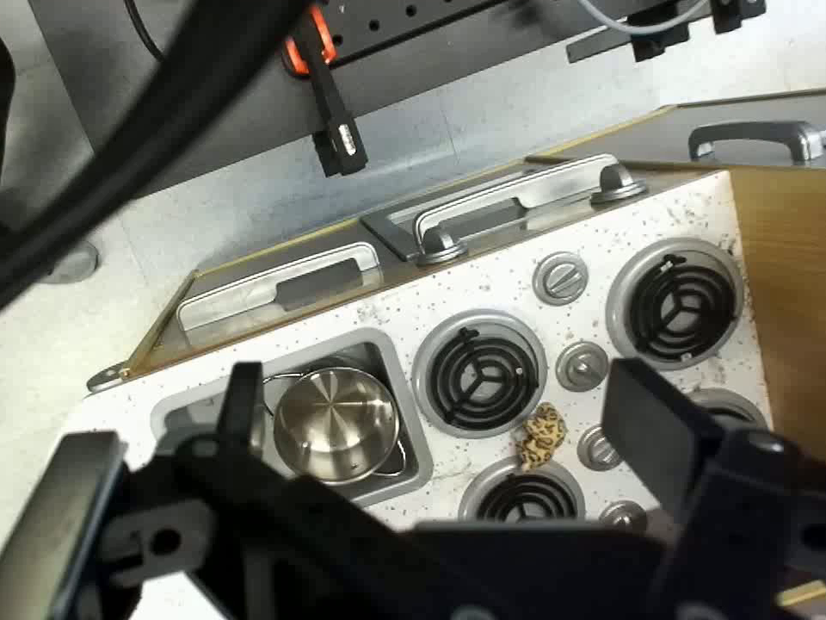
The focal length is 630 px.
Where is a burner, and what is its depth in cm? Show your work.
Location: (480, 367)
Edge pixels: (414, 375), (544, 375)
Size in pixels = 544 - 414 = 130 px
Physical size ≈ 13.1 cm
Distance = focal length · physical size / size in pixels = 630 · 13.1 / 130 = 63.5 cm
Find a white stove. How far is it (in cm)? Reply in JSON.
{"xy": [511, 313], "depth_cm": 62.6}
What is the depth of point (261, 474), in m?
0.10
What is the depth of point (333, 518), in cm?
8.8
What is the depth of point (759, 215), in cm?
58.3
